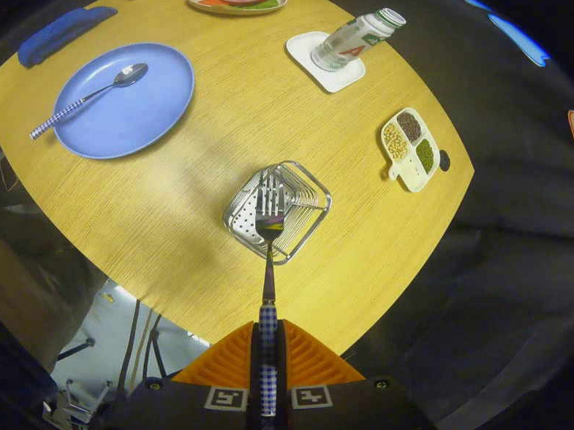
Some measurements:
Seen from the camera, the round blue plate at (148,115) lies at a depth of 0.251 metres.
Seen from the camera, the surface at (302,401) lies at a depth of 0.055 metres.
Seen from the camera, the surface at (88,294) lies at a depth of 0.344 metres.
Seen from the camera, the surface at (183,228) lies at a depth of 0.290 metres.
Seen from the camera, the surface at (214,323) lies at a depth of 0.318 metres.
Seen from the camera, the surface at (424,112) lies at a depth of 0.442 metres.
